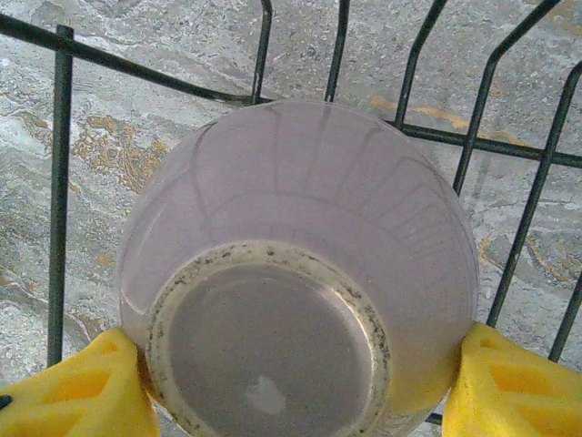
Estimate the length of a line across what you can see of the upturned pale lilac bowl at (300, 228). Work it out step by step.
Real span ≈ 8.7 cm
Opposite edges: (117, 269), (477, 269)
Span in the image = 477 − 117 = 360 px
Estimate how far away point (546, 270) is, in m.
0.149
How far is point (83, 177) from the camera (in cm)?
16.8
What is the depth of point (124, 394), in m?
0.065
